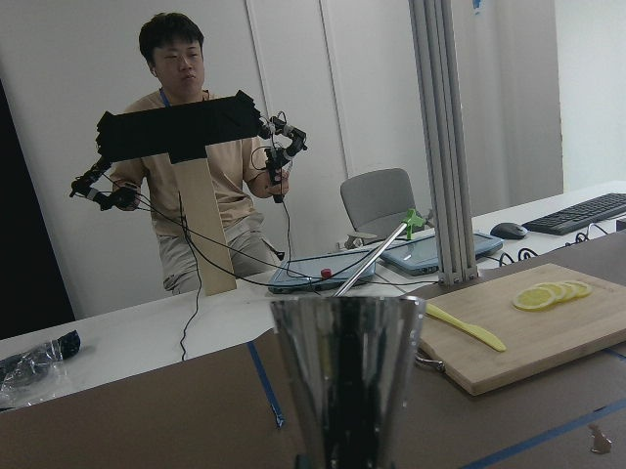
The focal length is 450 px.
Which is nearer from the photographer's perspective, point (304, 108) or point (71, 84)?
point (71, 84)

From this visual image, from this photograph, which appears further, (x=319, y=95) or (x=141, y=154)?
(x=319, y=95)

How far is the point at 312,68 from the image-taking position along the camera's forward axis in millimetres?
2634

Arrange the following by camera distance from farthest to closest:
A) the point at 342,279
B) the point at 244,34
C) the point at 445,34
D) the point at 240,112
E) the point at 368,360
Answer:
the point at 244,34 → the point at 240,112 → the point at 342,279 → the point at 445,34 → the point at 368,360

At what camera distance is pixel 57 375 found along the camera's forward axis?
0.943 metres

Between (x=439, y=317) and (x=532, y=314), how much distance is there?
128 mm

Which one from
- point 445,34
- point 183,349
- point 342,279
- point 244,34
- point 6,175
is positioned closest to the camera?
point 445,34

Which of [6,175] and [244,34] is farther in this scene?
[244,34]

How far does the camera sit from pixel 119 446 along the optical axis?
545mm

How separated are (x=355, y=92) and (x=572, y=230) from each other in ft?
5.660

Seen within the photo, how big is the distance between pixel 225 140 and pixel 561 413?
105.1 cm

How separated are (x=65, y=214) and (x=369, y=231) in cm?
158.0

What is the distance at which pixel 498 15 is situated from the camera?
8.321 feet

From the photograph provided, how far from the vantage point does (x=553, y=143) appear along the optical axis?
8.089 ft

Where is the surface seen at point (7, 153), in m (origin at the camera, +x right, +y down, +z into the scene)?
(-1.452, -0.395, 2.148)

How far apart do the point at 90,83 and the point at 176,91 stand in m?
1.058

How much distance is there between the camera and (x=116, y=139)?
3.936 feet

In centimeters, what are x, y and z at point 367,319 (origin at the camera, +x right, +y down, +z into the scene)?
(1.5, 2.2, 12.3)

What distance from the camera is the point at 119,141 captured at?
120.3 cm

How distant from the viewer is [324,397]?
12.3 cm

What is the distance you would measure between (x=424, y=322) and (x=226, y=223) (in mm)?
1150

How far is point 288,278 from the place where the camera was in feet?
4.158

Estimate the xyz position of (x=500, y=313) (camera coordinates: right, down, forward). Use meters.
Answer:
(0.273, 0.112, 0.666)
